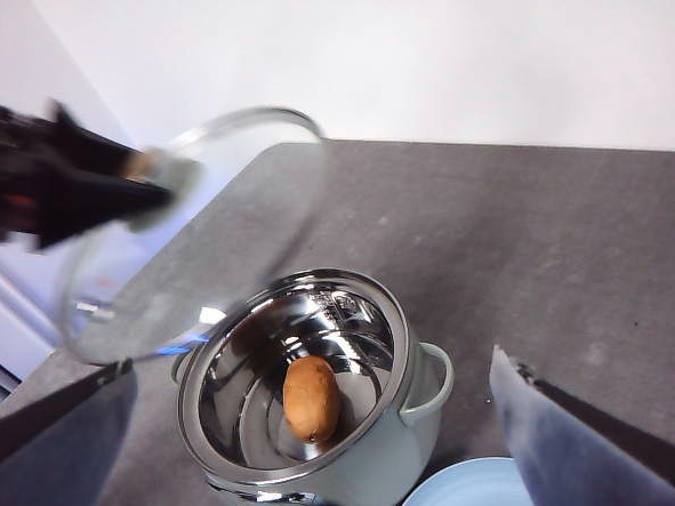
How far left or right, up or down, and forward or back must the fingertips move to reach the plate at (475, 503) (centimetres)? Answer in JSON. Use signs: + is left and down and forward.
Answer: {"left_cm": -14.2, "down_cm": 29.0, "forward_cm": 24.4}
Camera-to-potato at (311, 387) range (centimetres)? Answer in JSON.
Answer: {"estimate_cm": 49.0}
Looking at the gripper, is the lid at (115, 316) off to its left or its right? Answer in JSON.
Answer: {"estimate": "left"}
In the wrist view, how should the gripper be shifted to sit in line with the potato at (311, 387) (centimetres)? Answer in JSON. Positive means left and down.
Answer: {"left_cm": 0.6, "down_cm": 20.7}
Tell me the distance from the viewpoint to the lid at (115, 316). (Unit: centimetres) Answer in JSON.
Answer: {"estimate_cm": 38.0}
